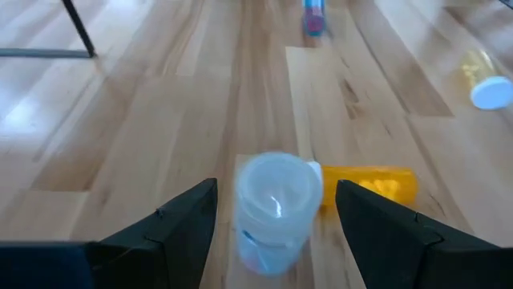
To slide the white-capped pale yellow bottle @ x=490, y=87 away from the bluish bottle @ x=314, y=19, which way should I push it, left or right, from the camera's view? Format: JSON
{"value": "right"}

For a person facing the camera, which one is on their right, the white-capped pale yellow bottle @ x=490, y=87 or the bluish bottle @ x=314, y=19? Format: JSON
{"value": "the bluish bottle"}

